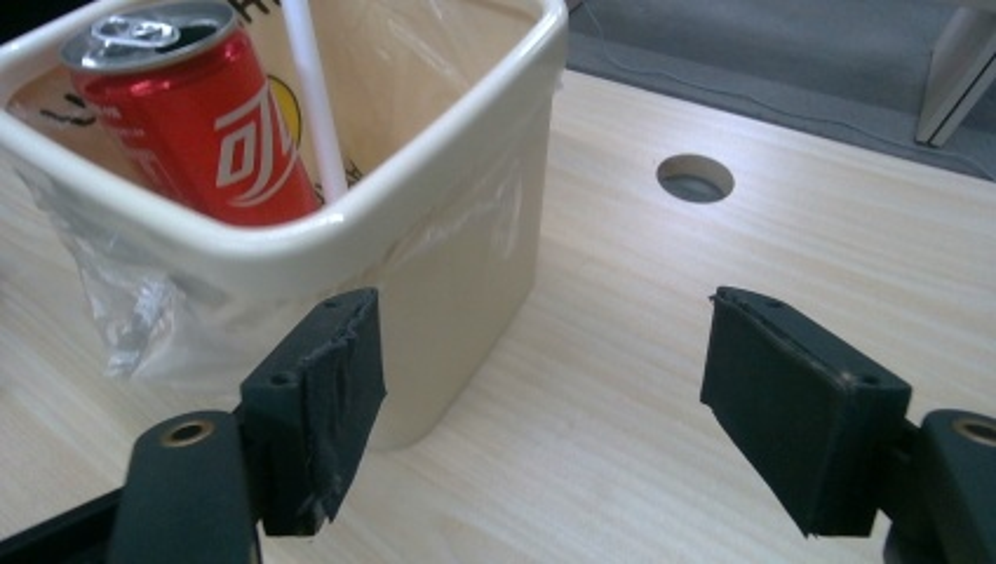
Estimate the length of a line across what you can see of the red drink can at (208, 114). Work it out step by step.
True size ≈ 5.1 cm
Edge pixels: (125, 151), (269, 88)
Apparent size = √((269 - 125)² + (151 - 88)²) = 157 px
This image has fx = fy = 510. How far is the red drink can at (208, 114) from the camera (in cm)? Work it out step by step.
Distance from the camera = focal length · true size / apparent size = 510 · 5.1 / 157 = 16.6 cm
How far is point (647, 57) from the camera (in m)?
1.62
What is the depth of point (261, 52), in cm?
24.4
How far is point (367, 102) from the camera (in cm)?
28.0
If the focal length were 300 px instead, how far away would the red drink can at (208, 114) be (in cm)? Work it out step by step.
Distance from the camera = focal length · true size / apparent size = 300 · 5.1 / 157 = 9.7 cm
